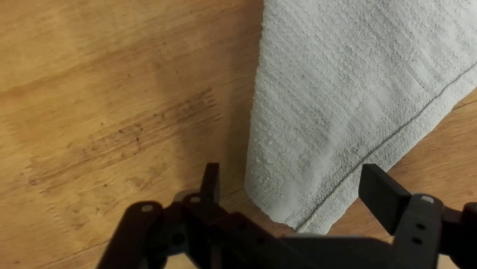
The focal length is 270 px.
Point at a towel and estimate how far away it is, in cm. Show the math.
Location: (366, 70)
Edge pixels: (251, 116), (444, 116)
Size in the image = 444 - 251 = 193 px
Physical size ~ 12.7 cm
Distance from the camera = focal length * physical size / size in the image = 270 * 12.7 / 193 = 17.8 cm
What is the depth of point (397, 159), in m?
0.184
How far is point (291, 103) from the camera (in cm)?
16.5
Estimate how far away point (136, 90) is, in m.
0.176
